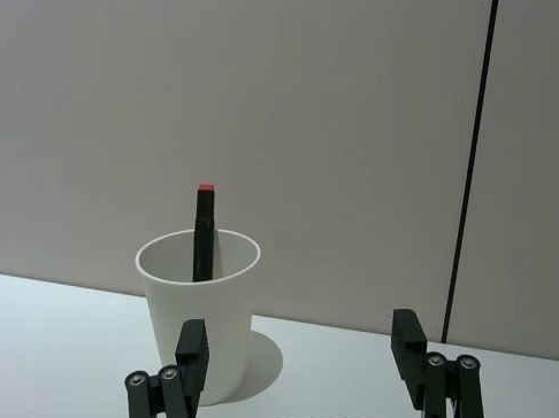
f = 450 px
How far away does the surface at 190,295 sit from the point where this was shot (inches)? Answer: Around 11.5 in.
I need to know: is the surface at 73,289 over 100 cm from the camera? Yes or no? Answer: No.
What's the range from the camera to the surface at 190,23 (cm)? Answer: Around 36.6 cm.
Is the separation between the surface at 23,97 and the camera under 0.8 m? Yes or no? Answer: Yes.
